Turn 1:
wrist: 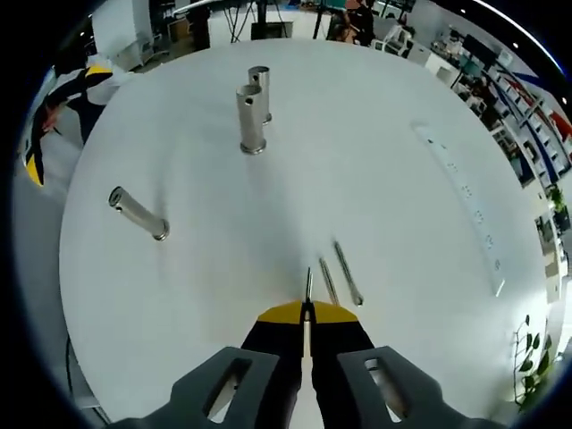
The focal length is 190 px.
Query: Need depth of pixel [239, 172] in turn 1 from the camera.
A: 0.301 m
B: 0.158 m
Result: B: 0.158 m
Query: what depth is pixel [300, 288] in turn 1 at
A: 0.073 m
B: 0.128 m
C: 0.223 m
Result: B: 0.128 m
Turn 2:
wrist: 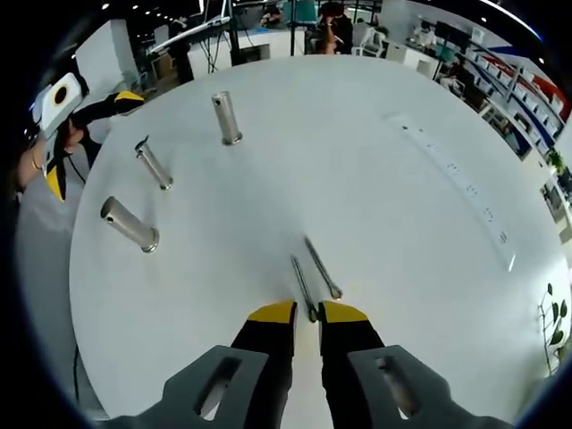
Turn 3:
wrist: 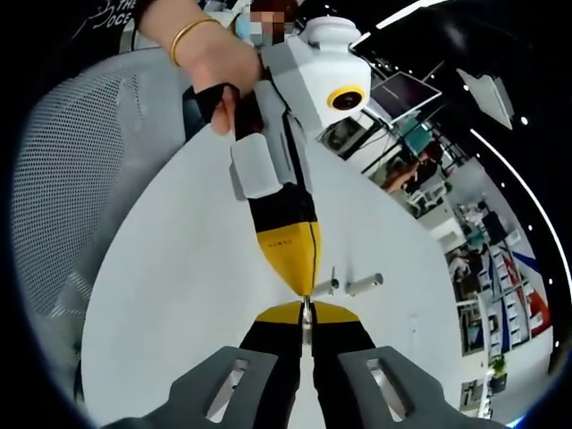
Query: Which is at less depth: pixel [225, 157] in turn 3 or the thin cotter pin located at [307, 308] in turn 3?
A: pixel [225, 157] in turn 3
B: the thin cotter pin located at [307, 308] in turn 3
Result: B: the thin cotter pin located at [307, 308] in turn 3
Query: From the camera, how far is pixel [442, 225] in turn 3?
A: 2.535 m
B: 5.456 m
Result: A: 2.535 m
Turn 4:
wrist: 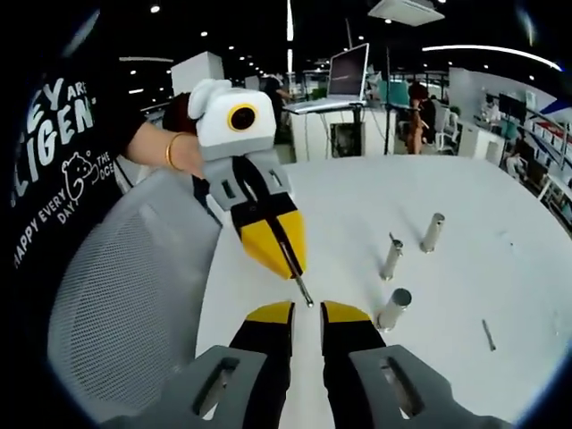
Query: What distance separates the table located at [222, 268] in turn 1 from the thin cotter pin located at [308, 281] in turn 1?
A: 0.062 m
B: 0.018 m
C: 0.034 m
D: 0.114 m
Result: A: 0.062 m
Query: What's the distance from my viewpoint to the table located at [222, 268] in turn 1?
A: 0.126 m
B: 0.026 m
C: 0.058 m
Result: A: 0.126 m
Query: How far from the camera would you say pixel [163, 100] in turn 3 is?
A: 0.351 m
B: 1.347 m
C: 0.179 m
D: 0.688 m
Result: C: 0.179 m
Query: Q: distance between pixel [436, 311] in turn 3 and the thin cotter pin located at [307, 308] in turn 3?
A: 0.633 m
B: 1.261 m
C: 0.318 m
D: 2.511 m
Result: A: 0.633 m
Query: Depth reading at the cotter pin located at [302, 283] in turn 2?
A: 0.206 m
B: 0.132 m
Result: B: 0.132 m
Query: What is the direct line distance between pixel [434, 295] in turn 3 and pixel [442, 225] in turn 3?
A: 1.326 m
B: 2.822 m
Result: B: 2.822 m
